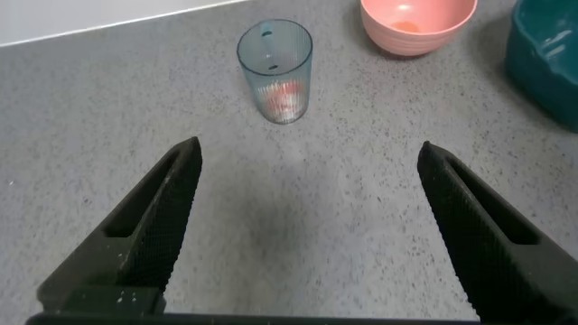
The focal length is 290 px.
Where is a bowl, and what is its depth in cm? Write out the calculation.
Position in the image: (402, 32)
Endpoints: (365, 27), (460, 27)
Apparent span = 460 − 365 = 95 px
Physical span ≈ 11.5 cm
Distance from the camera = focal length × physical span ÷ apparent span = 290 × 11.5 ÷ 95 = 35.1 cm
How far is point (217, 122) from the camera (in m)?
0.416
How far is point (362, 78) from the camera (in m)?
0.425
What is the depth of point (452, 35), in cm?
36.8
